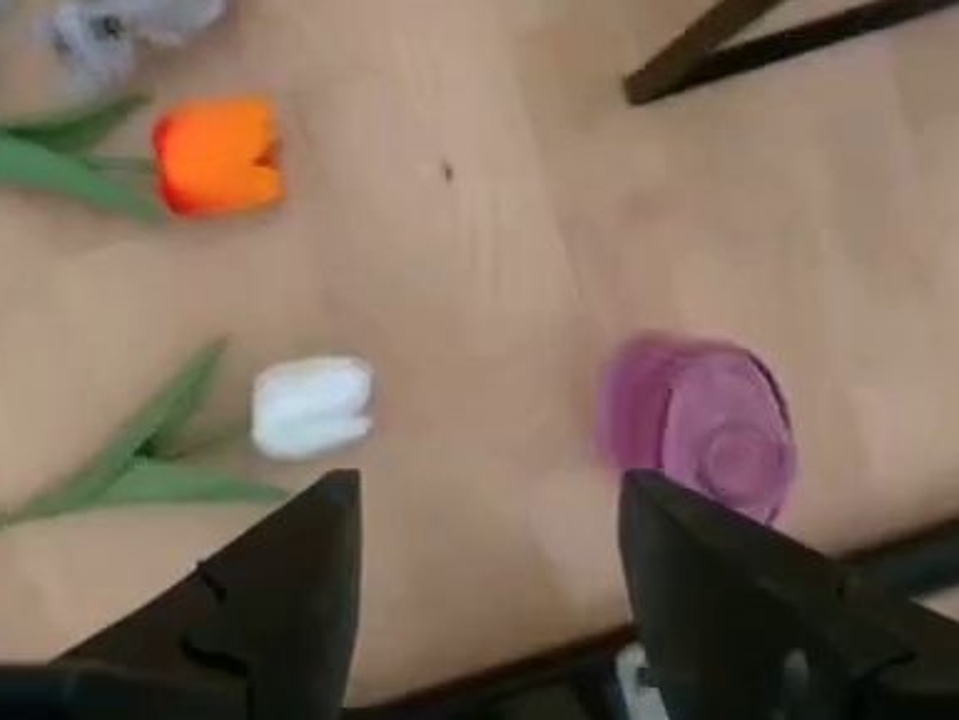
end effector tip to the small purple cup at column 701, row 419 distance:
16.8 cm.
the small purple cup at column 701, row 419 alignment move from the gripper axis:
8.2 cm right / 5.1 cm down.
